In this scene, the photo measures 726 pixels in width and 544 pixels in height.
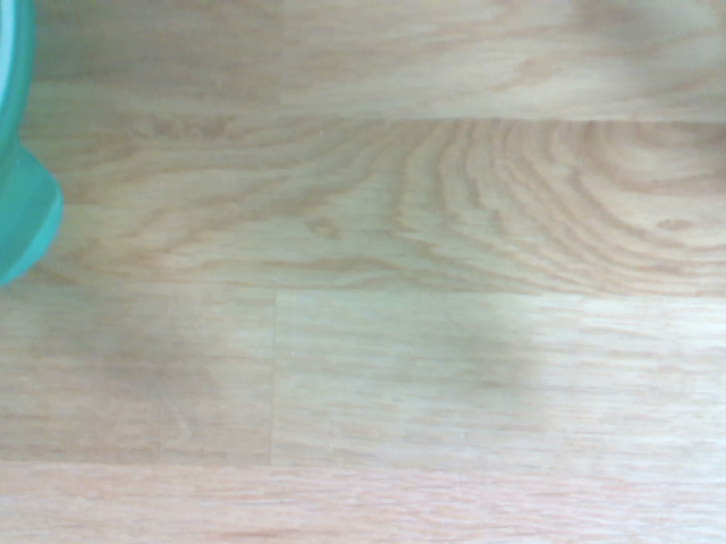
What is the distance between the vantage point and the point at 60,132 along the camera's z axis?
20.5cm

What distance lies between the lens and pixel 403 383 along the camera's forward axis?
20.3 centimetres

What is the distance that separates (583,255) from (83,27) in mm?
162

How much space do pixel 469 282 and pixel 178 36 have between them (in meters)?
0.113

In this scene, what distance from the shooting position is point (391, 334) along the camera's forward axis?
0.203 meters

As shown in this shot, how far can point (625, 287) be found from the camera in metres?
0.202

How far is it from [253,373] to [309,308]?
0.025 m

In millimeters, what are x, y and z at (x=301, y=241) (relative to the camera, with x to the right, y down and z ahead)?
(-19, -7, 204)

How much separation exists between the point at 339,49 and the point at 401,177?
0.042m

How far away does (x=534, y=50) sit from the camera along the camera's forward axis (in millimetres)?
203

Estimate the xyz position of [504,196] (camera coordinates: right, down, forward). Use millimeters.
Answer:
(41, -20, 203)

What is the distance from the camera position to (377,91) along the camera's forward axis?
204 mm

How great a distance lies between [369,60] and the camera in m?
0.204

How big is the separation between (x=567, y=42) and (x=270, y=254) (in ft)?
0.352

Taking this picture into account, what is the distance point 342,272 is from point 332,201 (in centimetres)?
2.1

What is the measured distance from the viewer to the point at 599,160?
20.3 cm

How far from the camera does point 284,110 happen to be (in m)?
0.204

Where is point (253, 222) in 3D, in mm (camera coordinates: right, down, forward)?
(-33, -13, 204)
